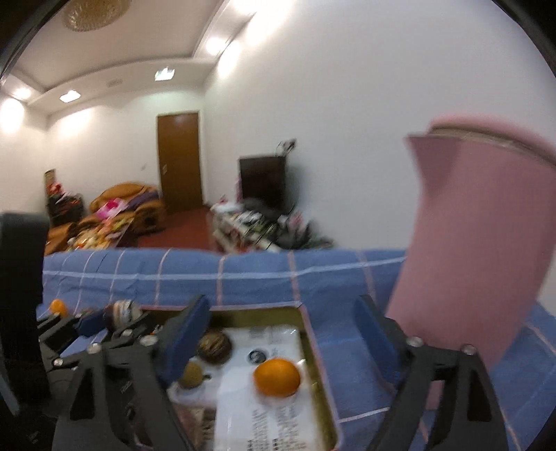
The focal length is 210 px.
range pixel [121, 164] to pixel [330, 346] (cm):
446.8
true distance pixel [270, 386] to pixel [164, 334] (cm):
10.3
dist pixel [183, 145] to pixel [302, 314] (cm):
443.5
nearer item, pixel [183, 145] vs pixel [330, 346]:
pixel [330, 346]
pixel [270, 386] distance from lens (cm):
14.1
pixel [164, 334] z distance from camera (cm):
8.4
